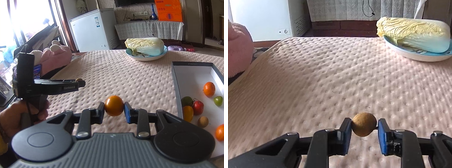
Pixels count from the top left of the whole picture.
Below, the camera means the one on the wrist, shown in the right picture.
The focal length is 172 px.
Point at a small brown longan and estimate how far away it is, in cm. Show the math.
Position in the image: (364, 124)
Edges: (364, 112), (364, 136)
Apparent size = 136 - 112 = 24 px
Actual size ≈ 2.1 cm
Distance from the camera = focal length × actual size / apparent size = 172 × 2.1 / 24 = 15.0 cm
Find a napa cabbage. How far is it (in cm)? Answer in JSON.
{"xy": [414, 33], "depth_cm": 40.0}
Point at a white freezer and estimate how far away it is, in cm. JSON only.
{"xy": [266, 9], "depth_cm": 145.3}
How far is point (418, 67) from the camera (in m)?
0.37
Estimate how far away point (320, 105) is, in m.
0.27
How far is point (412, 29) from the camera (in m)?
0.40
